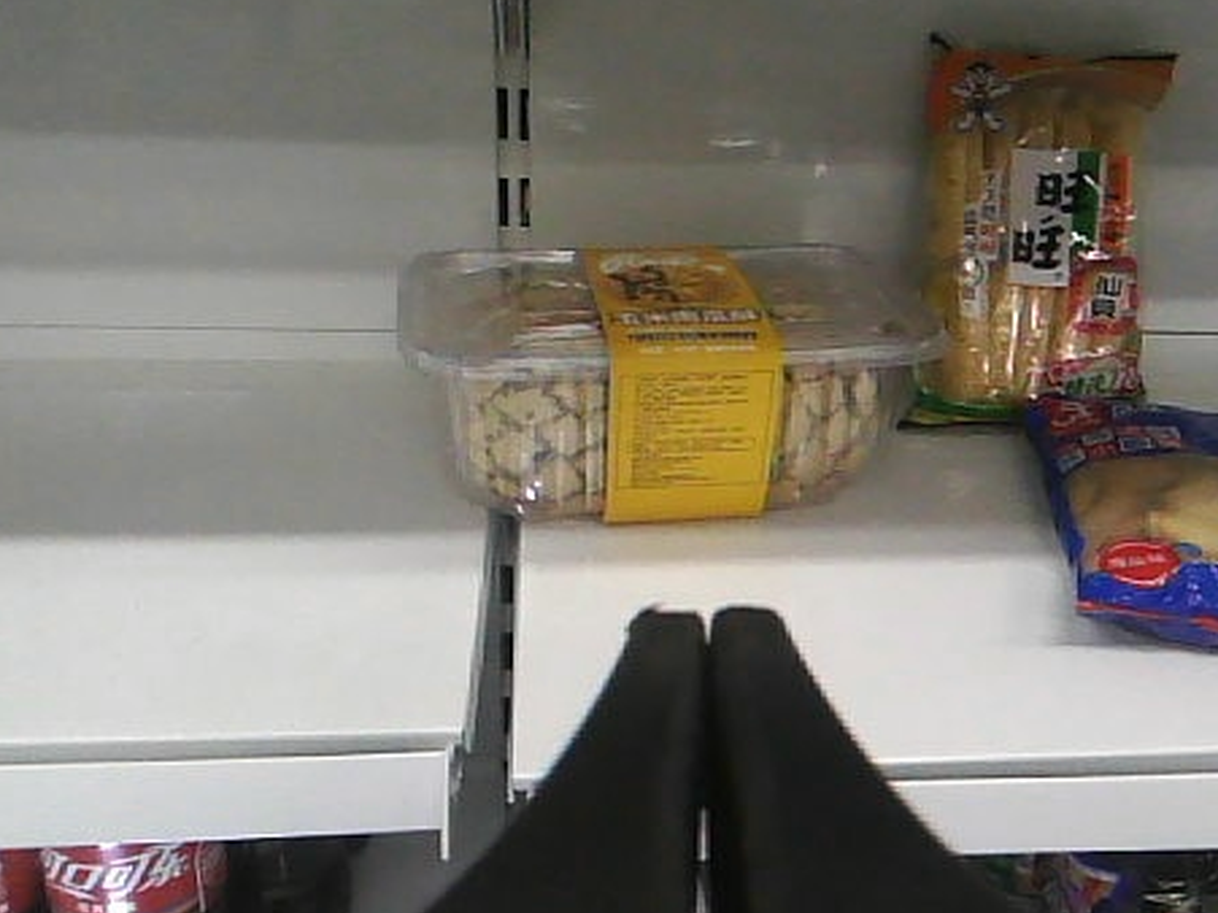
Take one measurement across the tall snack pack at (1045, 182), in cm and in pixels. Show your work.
Actual size: about 17.3 cm
Endpoints: (1037, 392), (1051, 57)
Size in the image = sqrt((1051 - 1037)^2 + (392 - 57)^2) = 335 px
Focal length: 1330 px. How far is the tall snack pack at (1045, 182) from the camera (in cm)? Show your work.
Depth = focal length * actual size / size in the image = 1330 * 17.3 / 335 = 68.7 cm
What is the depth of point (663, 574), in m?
0.55
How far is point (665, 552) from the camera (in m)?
0.57
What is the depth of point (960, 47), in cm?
71.3
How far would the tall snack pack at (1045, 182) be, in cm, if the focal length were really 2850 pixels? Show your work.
Depth = focal length * actual size / size in the image = 2850 * 17.3 / 335 = 147.2 cm
